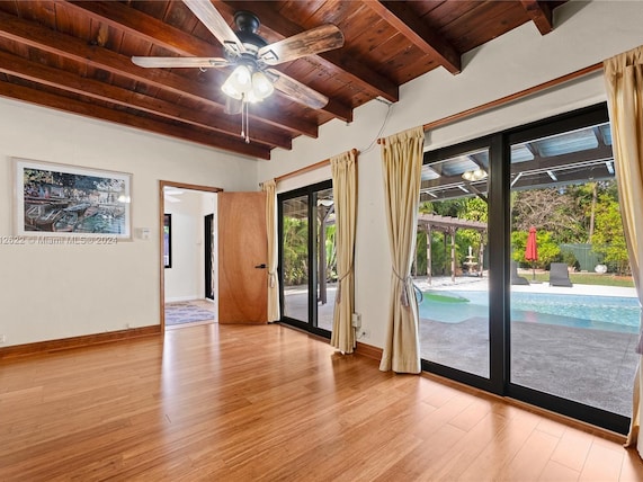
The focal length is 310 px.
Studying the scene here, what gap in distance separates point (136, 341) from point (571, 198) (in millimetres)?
4977

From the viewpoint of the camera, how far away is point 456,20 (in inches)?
89.2

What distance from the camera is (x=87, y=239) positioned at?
4.08 m

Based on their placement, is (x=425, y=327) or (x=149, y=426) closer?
(x=149, y=426)

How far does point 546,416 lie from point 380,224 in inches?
83.1

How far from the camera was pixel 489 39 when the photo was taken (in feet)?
8.01

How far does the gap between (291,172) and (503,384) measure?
3701 millimetres

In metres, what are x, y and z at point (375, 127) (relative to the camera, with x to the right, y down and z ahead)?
(0.61, -1.27, 3.42)

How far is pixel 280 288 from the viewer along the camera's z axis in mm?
5212

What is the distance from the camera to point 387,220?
10.1 ft

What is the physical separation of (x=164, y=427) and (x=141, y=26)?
9.27 ft

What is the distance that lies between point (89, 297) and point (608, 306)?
5350 mm

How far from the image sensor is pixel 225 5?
207 centimetres

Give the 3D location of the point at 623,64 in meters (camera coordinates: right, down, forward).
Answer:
(1.80, -1.05, 1.76)

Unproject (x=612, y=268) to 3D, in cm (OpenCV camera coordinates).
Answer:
(197, 19, 201)

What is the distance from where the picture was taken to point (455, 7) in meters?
2.13

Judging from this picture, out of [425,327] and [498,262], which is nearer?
[498,262]

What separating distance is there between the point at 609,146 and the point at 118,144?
17.2 ft

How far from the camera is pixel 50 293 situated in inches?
151

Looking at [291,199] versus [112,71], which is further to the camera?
[291,199]

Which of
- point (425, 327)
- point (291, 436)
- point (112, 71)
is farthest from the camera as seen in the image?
point (425, 327)

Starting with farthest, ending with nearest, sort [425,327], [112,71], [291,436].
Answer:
[425,327] → [112,71] → [291,436]

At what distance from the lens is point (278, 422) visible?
2149mm
